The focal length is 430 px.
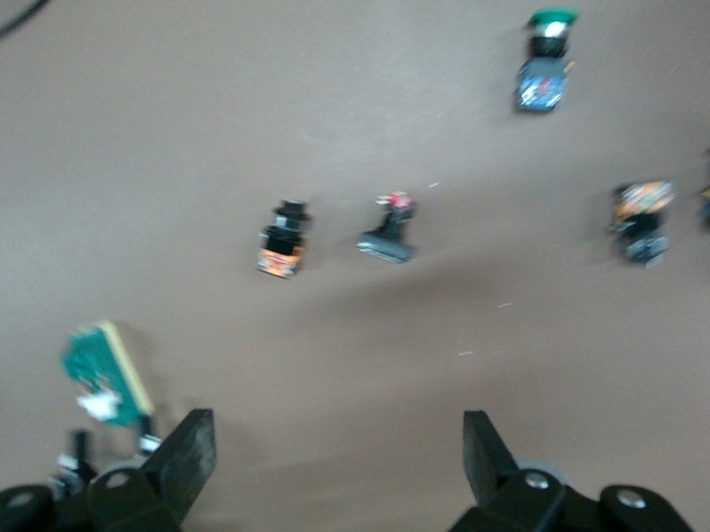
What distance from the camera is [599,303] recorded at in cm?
43.3

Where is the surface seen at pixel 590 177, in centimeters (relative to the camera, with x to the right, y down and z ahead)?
(22.1, -8.6, 40.5)

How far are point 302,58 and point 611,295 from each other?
1.265 ft

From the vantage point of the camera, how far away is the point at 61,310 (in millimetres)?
509

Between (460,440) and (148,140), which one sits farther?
(460,440)

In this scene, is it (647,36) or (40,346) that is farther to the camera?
(40,346)

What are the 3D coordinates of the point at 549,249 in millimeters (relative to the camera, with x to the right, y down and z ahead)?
(191, -18, 426)

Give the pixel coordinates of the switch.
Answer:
(105, 371)

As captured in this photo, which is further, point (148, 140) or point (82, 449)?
point (82, 449)

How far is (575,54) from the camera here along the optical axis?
1.253 feet

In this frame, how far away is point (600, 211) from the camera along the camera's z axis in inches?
16.19

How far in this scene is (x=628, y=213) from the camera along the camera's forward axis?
38.9 cm

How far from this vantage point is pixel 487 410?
0.48 meters

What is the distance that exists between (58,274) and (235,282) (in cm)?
21.7

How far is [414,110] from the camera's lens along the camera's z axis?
16.14 inches

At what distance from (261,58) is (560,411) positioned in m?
0.48

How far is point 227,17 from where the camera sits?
16.14 inches

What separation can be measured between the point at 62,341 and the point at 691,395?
2.346ft
